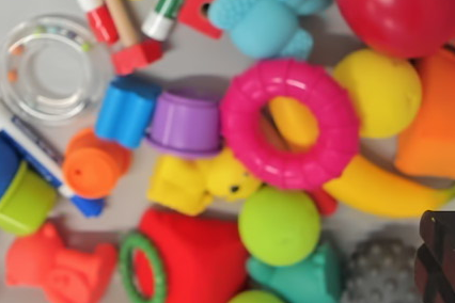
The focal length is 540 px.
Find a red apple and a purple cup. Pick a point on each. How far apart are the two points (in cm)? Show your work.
Red apple: at (403, 0), depth ≈ 31.9 cm
Purple cup: at (185, 126), depth ≈ 37.3 cm
Offset across the image ≈ 15.3 cm
Depth offset = 37.3 − 31.9 = 5.4 cm
Distance = √(offset across the image² + depth offset²) = √(15.3² + 5.4²) = 16.2 cm
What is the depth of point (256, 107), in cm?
36.6
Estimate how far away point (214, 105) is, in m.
0.378
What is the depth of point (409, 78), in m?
0.357
